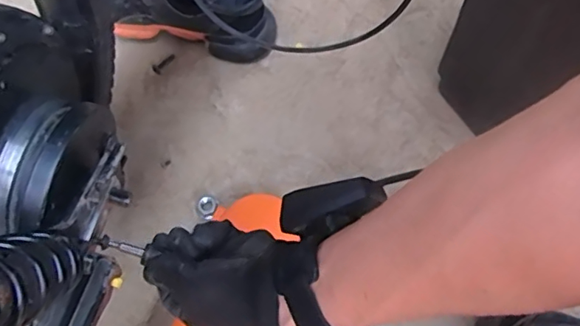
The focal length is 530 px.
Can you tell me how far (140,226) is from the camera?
1.942ft

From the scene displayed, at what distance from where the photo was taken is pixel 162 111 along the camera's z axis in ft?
2.149

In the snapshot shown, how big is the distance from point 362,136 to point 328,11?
0.196 m

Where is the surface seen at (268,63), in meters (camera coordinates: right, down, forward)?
(-0.027, -0.128, 0.677)

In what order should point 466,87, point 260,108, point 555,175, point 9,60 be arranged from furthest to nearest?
point 260,108 > point 466,87 > point 9,60 > point 555,175

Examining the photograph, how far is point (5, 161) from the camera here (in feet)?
1.184

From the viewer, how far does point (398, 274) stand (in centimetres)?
25.4

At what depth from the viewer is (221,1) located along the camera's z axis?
0.573m

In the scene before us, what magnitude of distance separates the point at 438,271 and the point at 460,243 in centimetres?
1.9

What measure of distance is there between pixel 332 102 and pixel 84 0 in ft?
1.017

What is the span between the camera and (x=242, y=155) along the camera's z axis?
622 millimetres

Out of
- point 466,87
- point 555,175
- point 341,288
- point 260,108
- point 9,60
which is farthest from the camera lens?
point 260,108

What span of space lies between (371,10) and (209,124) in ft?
0.900

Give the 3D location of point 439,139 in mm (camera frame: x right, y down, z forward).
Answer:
(177, -28, 629)

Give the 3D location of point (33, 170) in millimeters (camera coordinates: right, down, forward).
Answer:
(-175, 5, 360)

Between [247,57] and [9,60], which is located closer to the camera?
[9,60]

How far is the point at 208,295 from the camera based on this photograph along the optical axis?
33.5 centimetres

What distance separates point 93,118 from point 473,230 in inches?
11.39

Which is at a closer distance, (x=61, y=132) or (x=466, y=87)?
(x=61, y=132)

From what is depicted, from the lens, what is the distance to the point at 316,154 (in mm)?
628

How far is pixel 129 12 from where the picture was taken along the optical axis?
2.081 ft

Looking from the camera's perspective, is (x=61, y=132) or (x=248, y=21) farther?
(x=248, y=21)

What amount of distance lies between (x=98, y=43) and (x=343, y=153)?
0.966ft
